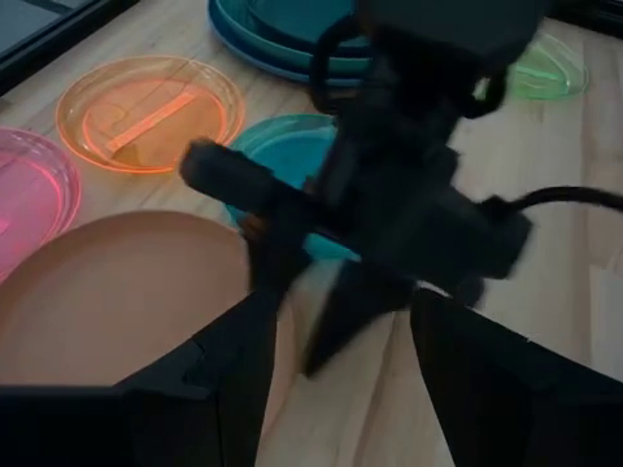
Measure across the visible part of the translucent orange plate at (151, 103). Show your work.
Physical size ≈ 16.3 cm
Edges: (56, 115), (243, 115)
Size in the image = 243 - 56 = 187 px
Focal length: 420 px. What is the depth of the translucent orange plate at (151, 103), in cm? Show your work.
Depth = focal length × physical size / size in the image = 420 × 16.3 / 187 = 36.6 cm
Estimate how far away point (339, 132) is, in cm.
20.7
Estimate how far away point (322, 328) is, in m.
0.246
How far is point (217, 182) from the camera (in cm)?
17.3
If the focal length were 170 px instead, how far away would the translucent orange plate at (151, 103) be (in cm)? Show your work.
Depth = focal length × physical size / size in the image = 170 × 16.3 / 187 = 14.8 cm
